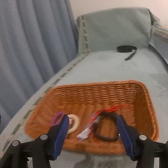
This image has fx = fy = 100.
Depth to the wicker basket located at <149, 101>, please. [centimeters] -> The depth is 17.9cm.
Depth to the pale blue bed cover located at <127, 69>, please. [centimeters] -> The depth is 46.9cm.
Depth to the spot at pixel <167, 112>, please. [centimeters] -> The depth is 20.5cm.
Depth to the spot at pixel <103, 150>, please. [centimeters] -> The depth is 12.6cm.
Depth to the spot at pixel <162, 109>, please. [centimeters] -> The depth is 21.7cm.
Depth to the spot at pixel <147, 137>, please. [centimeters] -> The depth is 6.3cm.
